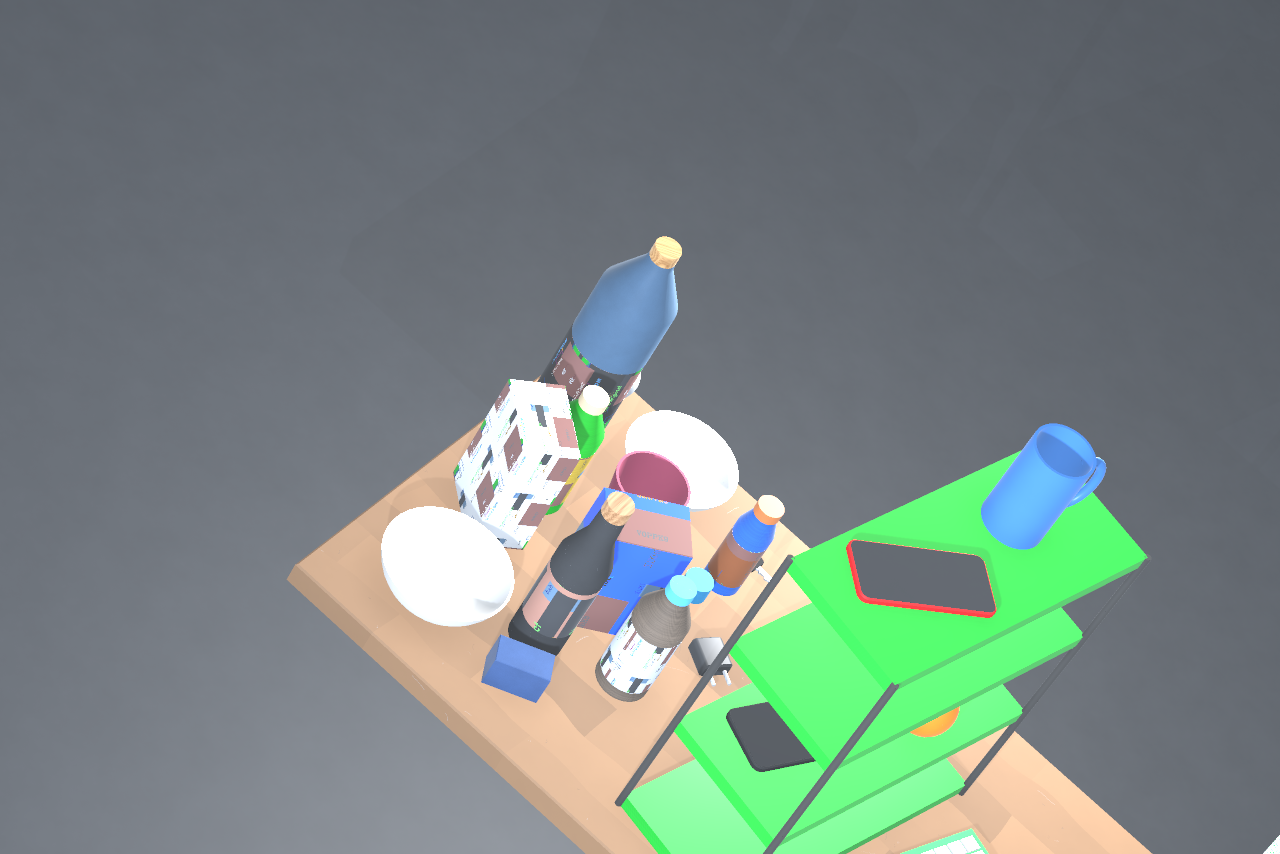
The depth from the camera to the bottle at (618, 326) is 466 cm.
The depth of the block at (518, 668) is 456 cm.
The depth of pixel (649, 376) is 608 cm.
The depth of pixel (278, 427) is 575 cm.
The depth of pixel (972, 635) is 429 cm.
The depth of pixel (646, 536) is 459 cm.
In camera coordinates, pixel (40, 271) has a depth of 576 cm.
